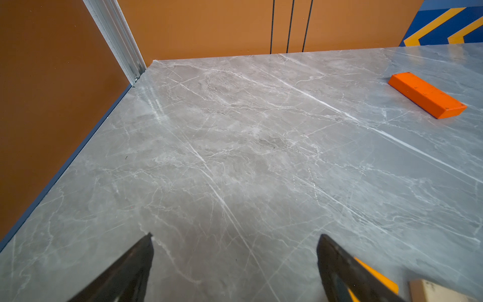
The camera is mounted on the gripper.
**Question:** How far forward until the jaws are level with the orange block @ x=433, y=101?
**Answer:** 16cm

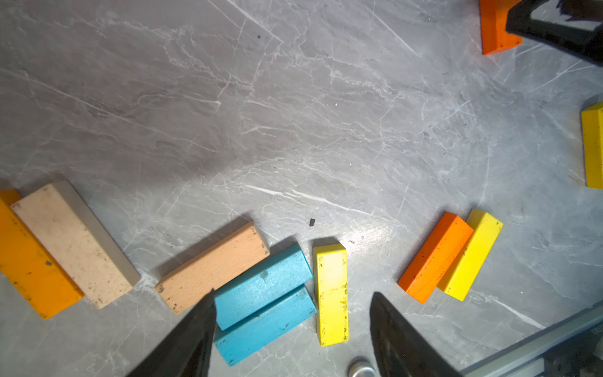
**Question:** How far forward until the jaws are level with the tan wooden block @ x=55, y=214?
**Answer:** 6cm

